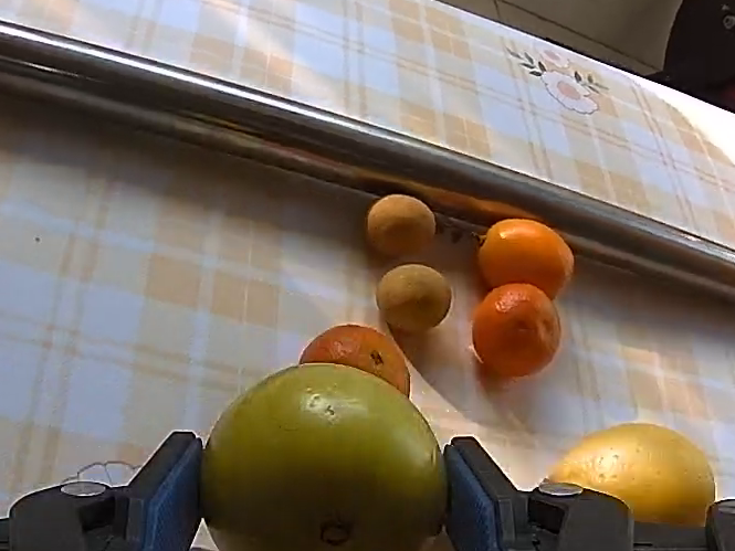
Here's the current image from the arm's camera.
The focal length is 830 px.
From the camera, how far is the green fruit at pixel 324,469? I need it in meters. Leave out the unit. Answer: 0.124
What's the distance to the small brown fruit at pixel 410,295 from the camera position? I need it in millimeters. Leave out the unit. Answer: 300
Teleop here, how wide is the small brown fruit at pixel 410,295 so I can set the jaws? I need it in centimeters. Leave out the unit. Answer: 2.8
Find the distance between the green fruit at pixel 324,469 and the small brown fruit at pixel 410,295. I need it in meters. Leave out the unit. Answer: 0.179
